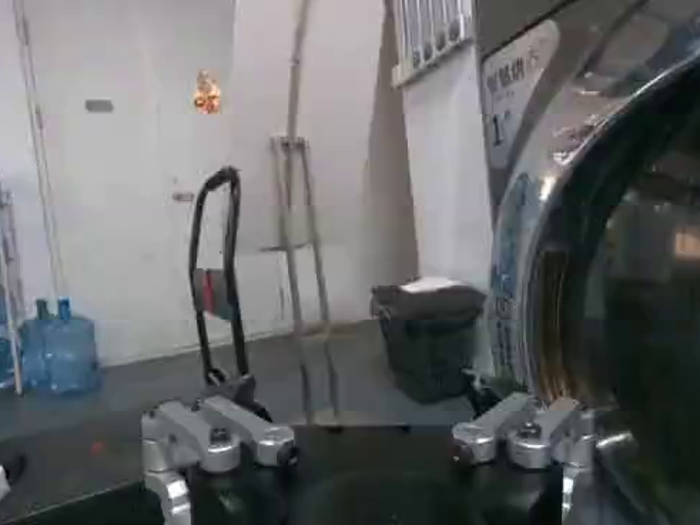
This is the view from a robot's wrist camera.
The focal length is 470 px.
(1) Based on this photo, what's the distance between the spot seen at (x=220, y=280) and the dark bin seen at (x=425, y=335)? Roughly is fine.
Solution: 0.8 m
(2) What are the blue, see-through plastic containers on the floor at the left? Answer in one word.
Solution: Bottles
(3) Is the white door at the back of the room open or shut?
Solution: Shut
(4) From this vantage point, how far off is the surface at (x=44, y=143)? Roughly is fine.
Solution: 2.6 m
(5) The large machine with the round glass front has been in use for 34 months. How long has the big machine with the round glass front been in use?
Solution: It has been in use for 34 months.
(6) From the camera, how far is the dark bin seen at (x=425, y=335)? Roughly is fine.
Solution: 1.7 m
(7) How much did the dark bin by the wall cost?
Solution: The photo doesn't show what the bin cost, so I can't tell.
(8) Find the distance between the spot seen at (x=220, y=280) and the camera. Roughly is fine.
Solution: 1.2 m
